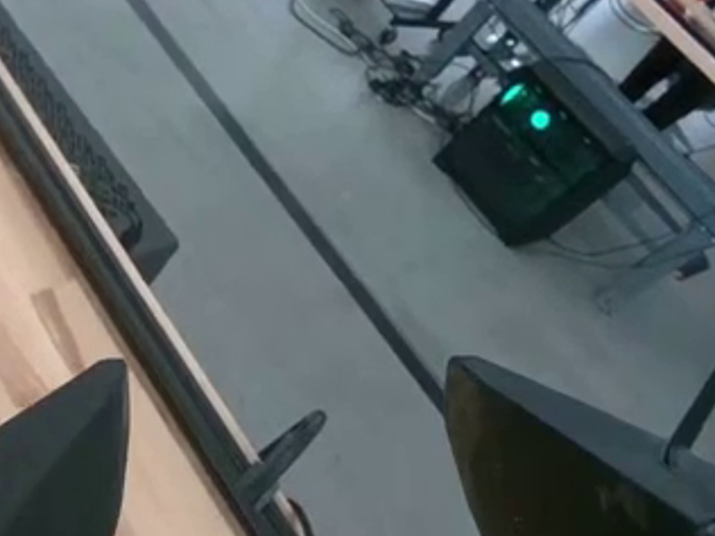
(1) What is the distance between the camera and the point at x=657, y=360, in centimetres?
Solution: 295.0 cm.
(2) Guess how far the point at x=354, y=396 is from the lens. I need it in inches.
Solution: 72.6 in.
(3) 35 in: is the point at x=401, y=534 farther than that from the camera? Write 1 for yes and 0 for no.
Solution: 1
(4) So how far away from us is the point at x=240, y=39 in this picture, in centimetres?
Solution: 252.9 cm.
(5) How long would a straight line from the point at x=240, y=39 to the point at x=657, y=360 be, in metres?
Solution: 1.920 m.
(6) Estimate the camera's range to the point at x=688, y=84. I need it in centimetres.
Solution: 270.4 cm.
